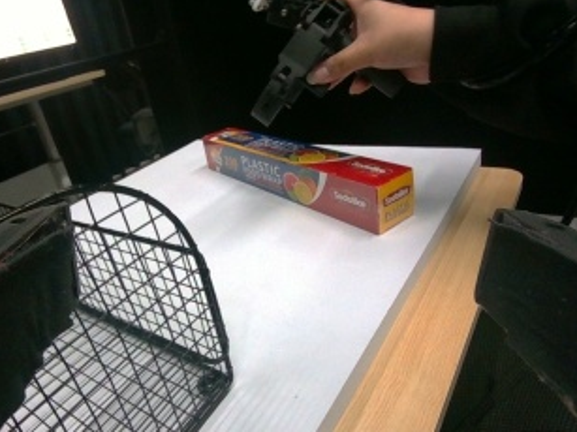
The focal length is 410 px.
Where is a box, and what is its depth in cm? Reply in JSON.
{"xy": [356, 188], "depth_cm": 39.0}
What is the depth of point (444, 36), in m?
0.331
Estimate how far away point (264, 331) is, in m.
0.301
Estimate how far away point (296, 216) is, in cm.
45.6
